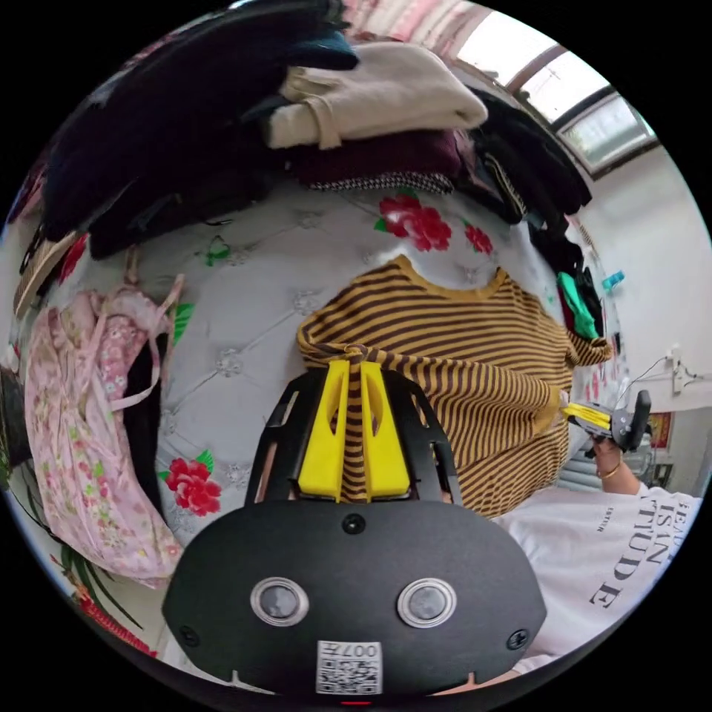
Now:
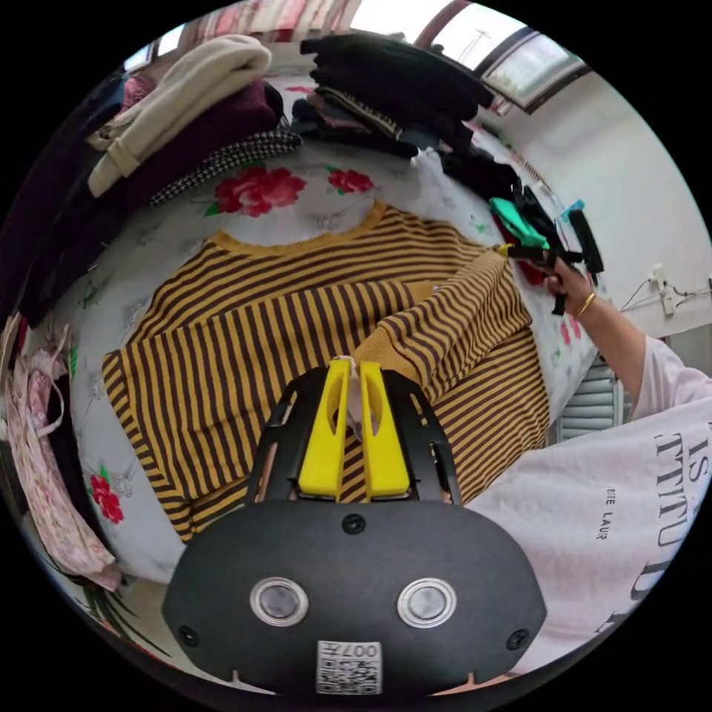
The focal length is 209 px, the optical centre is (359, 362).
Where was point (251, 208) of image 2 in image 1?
[416, 240]
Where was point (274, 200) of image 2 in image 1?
[431, 240]
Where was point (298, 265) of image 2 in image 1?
[457, 311]
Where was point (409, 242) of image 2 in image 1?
[514, 308]
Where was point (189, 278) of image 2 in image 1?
[375, 289]
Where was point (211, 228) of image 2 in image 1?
[385, 245]
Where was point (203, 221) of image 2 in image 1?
[374, 233]
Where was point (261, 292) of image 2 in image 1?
[430, 324]
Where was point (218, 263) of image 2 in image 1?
[401, 286]
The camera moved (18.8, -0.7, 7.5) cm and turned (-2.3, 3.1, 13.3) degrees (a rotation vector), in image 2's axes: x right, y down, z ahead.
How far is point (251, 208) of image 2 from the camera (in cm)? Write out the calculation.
In image 1: (416, 240)
Lens distortion: too large to triangulate
Depth ≈ 23.5 cm
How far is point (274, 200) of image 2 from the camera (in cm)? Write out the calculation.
In image 1: (431, 240)
Lens distortion: too large to triangulate
Depth ≈ 24.7 cm
